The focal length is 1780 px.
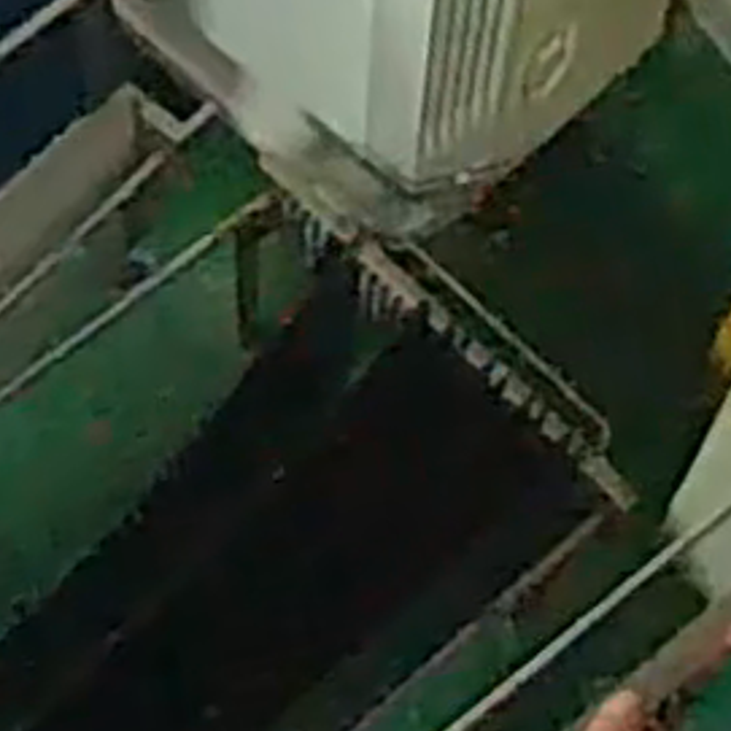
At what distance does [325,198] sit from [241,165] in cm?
8.8

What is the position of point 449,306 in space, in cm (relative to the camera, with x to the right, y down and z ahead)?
(6.9, -5.0, 150.2)

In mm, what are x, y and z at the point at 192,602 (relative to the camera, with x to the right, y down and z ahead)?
(-164, 223, 1692)

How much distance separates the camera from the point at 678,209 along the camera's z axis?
1.729 metres

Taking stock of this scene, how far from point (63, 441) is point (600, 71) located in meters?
0.616

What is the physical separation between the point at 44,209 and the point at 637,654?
879mm

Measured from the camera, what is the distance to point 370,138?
1.578m

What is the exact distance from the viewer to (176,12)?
1.653 metres

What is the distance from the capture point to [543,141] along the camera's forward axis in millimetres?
1728

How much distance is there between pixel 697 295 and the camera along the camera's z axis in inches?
68.45

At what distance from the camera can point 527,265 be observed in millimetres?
1818

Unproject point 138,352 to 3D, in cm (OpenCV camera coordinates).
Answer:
(-21.4, -1.3, 167.2)

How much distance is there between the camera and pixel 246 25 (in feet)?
5.369

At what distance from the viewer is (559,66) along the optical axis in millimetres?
1684

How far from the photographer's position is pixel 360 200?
5.409ft

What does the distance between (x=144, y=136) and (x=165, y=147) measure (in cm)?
2.7

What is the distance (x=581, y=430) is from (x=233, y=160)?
0.422m
